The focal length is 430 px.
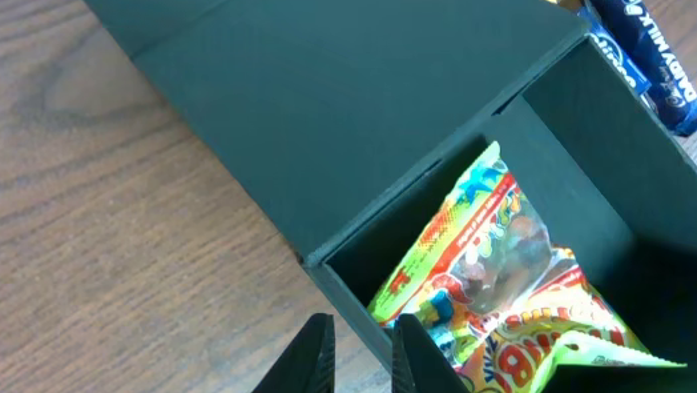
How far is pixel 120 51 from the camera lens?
267 millimetres

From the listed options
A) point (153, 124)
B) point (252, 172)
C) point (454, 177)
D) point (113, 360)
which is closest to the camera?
point (252, 172)

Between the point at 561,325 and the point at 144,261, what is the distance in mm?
245

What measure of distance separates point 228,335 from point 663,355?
25.4cm

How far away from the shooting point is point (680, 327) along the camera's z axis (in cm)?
25.3

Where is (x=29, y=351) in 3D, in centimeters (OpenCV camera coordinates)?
(-17.0, 8.3, 23.7)

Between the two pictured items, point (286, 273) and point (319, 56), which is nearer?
point (319, 56)

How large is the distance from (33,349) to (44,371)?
13 millimetres

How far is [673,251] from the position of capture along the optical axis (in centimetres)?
28.3

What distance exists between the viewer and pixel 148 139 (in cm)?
26.2

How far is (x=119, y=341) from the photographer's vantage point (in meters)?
0.244

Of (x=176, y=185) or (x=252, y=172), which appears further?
(x=176, y=185)

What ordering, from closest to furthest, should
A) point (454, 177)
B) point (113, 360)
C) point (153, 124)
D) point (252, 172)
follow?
point (252, 172) < point (113, 360) < point (153, 124) < point (454, 177)

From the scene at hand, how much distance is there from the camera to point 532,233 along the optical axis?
0.262 m

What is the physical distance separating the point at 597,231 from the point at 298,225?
0.227 metres

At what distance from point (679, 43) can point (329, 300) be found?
1.152 ft

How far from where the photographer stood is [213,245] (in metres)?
0.260

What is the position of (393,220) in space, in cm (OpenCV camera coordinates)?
(2.9, 1.5, 27.6)

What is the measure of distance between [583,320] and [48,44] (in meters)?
0.356

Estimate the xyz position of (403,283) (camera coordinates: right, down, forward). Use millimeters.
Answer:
(31, 49, 245)

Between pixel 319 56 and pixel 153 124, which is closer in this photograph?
pixel 319 56

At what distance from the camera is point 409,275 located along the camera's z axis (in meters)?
0.247

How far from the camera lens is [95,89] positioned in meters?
0.261
